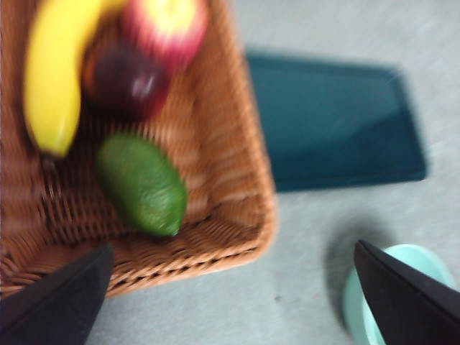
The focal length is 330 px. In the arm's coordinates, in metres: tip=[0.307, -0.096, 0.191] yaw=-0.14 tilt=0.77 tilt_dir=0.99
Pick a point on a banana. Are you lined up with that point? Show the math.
Banana: at (54, 72)
Going straight down, the gripper lands at: (176, 264)
Error right in the picture ≈ -0.093 m
Error up in the picture ≈ 0.133 m
Picture right, in the arm's axes = (cos(yaw), sin(yaw)) = (cos(-0.14), sin(-0.14)) = (0.990, -0.140)
Picture up, in the arm's axes = (-sin(yaw), cos(yaw)) = (0.140, 0.990)
Move = error right × picture right + error up × picture up = -0.093 × (0.990, -0.140) + 0.133 × (0.140, 0.990) = (-0.073, 0.145) m
Target = tip + move = (0.307, -0.096) + (-0.073, 0.145) = (0.234, 0.049) m
Distance to move = √((-0.073)² + 0.145²) = 0.162 m
Lined up (within 0.02 m)? 0.162 ≥ 0.02, so no
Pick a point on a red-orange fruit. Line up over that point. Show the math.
Red-orange fruit: at (169, 24)
Going straight down, the gripper lands at: (176, 264)
Error right in the picture ≈ -0.016 m
Error up in the picture ≈ 0.181 m
Picture right, in the arm's axes = (cos(yaw), sin(yaw)) = (cos(-0.14), sin(-0.14)) = (0.990, -0.140)
Picture up, in the arm's axes = (-sin(yaw), cos(yaw)) = (0.140, 0.990)
Move = error right × picture right + error up × picture up = -0.016 × (0.990, -0.140) + 0.181 × (0.140, 0.990) = (0.010, 0.181) m
Target = tip + move = (0.307, -0.096) + (0.010, 0.181) = (0.317, 0.085) m
Distance to move = √(0.010² + 0.181²) = 0.181 m
Lined up to begin with (within 0.02 m)? 0.181 ≥ 0.02, so no
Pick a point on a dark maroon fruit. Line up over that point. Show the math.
Dark maroon fruit: at (126, 80)
Going straight down, the gripper lands at: (176, 264)
Error right in the picture ≈ -0.044 m
Error up in the picture ≈ 0.129 m
Picture right, in the arm's axes = (cos(yaw), sin(yaw)) = (cos(-0.14), sin(-0.14)) = (0.990, -0.140)
Picture up, in the arm's axes = (-sin(yaw), cos(yaw)) = (0.140, 0.990)
Move = error right × picture right + error up × picture up = -0.044 × (0.990, -0.140) + 0.129 × (0.140, 0.990) = (-0.025, 0.134) m
Target = tip + move = (0.307, -0.096) + (-0.025, 0.134) = (0.282, 0.038) m
Distance to move = √((-0.025)² + 0.134²) = 0.136 m
Lined up to begin with (within 0.02 m)? 0.136 ≥ 0.02, so no
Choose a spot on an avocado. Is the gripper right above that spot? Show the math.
Avocado: at (141, 184)
Going straight down, the gripper lands at: (176, 264)
Error right in the picture ≈ -0.026 m
Error up in the picture ≈ 0.055 m
Picture right, in the arm's axes = (cos(yaw), sin(yaw)) = (cos(-0.14), sin(-0.14)) = (0.990, -0.140)
Picture up, in the arm's axes = (-sin(yaw), cos(yaw)) = (0.140, 0.990)
Move = error right × picture right + error up × picture up = -0.026 × (0.990, -0.140) + 0.055 × (0.140, 0.990) = (-0.018, 0.058) m
Target = tip + move = (0.307, -0.096) + (-0.018, 0.058) = (0.289, -0.038) m
Distance to move = √((-0.018)² + 0.058²) = 0.061 m
Lined up (within 0.02 m)? 0.061 ≥ 0.02, so no
